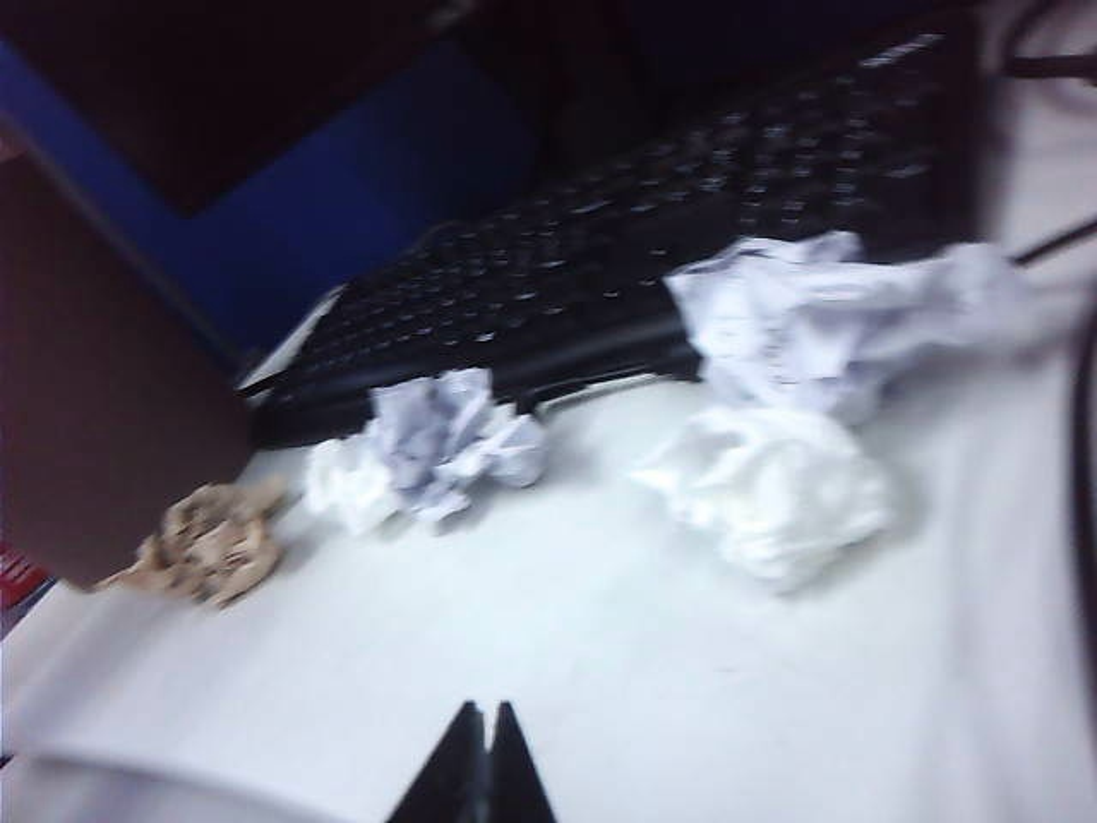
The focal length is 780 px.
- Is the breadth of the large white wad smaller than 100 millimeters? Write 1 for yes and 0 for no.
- 1
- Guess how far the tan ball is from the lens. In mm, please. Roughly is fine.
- 367 millimeters
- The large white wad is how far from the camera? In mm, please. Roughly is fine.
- 182 millimeters
